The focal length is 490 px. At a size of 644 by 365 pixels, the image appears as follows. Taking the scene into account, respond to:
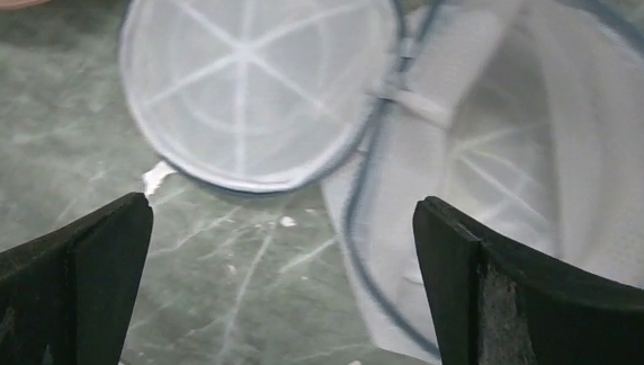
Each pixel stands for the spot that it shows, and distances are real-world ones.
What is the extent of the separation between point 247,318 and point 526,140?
209 millimetres

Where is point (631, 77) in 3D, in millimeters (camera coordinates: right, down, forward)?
(120, -41, 191)

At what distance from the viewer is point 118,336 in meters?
0.124

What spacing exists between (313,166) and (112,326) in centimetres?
16.8

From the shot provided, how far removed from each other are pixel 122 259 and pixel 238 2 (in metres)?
0.184

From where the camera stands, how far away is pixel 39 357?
0.284 ft

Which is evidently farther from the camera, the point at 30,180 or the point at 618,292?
the point at 30,180

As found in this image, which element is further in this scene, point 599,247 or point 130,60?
point 130,60

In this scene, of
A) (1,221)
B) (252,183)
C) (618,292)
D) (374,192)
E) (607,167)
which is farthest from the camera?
(1,221)

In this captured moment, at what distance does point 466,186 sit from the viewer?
1.019 feet

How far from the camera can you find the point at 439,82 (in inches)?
9.11

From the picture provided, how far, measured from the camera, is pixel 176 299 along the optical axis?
314 millimetres

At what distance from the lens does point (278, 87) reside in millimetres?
266

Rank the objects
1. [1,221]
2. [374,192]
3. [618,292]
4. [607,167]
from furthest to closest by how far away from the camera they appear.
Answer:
1. [1,221]
2. [374,192]
3. [607,167]
4. [618,292]

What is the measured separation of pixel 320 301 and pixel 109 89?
0.186 metres

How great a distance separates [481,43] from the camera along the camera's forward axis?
0.727 ft

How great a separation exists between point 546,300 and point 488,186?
25.0cm

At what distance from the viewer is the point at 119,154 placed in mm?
295

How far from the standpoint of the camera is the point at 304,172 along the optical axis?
275 mm

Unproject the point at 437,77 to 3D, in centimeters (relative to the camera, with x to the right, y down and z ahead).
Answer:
(5.4, -5.0, 23.0)

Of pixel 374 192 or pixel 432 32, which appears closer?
pixel 432 32

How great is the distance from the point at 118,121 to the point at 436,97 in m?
0.188

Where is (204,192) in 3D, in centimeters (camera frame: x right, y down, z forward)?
(-7.4, 0.6, 30.2)
